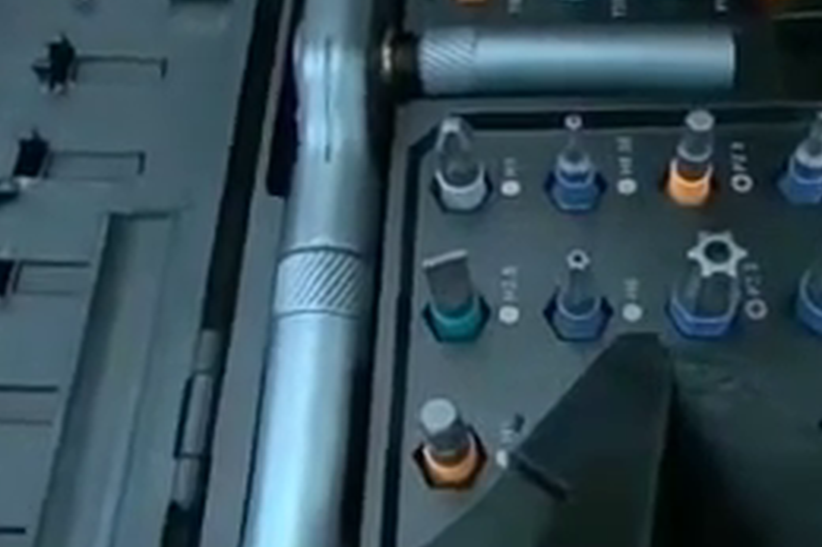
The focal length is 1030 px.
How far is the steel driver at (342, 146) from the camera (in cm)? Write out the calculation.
True span ≈ 1.2 cm
Opposite edges: (297, 142), (382, 151)
Apparent span = √((382 − 297)² + (151 − 142)²) = 85 px
Distance from the camera = focal length × true span / apparent span = 1030 × 1.2 / 85 = 14.5 cm
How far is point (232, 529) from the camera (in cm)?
12.2
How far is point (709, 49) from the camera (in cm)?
14.9
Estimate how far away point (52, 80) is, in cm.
15.9
